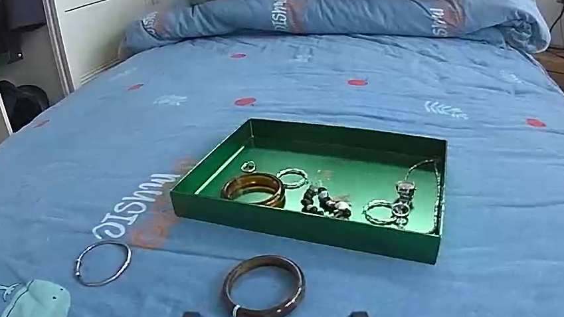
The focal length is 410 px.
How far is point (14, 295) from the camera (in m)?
0.40
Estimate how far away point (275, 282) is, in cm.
37.6
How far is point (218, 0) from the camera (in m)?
1.36
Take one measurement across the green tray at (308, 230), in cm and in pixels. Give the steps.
True size ≈ 31.1 cm
Edges: (200, 160), (445, 203)
Apparent size = sqrt((445 - 200)^2 + (203 - 160)^2) = 249 px
